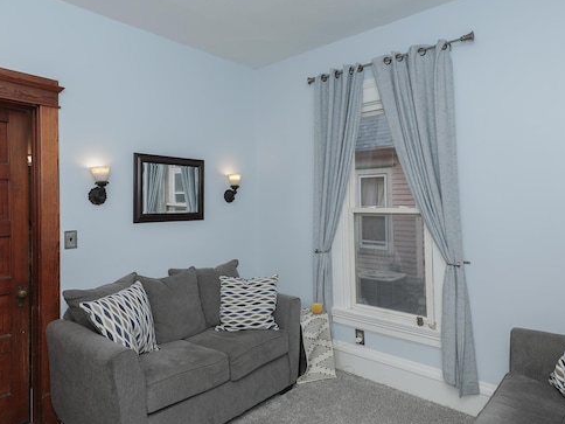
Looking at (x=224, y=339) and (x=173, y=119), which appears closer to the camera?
(x=224, y=339)

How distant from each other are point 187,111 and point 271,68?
107 cm

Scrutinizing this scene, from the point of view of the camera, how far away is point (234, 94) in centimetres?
394

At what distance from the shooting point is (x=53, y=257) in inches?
97.9

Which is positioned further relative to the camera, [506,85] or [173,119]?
[173,119]

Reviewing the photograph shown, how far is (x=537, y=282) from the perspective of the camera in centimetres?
260

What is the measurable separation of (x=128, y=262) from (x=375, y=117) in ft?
7.64

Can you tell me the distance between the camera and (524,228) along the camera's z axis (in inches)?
104

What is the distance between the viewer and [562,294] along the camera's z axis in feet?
8.25

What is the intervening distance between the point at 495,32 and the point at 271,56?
1.87 metres

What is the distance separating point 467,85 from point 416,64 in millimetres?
389

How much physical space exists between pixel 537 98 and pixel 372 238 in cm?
147

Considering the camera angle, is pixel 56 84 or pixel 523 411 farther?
pixel 56 84

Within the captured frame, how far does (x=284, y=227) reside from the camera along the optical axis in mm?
3930

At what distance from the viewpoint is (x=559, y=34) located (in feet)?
8.34

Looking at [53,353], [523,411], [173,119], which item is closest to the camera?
[523,411]

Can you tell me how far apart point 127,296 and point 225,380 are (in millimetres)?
838

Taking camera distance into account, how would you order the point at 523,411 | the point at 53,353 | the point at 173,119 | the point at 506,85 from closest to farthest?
the point at 523,411 < the point at 53,353 < the point at 506,85 < the point at 173,119

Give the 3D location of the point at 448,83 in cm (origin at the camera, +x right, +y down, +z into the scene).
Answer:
(116, -90, 287)

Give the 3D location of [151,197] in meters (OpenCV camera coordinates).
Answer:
(-1.09, -0.11, 3.16)

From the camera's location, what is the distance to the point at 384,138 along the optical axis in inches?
130

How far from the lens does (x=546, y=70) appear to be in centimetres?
258

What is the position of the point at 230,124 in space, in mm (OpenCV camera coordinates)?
(-526, -868, 3892)
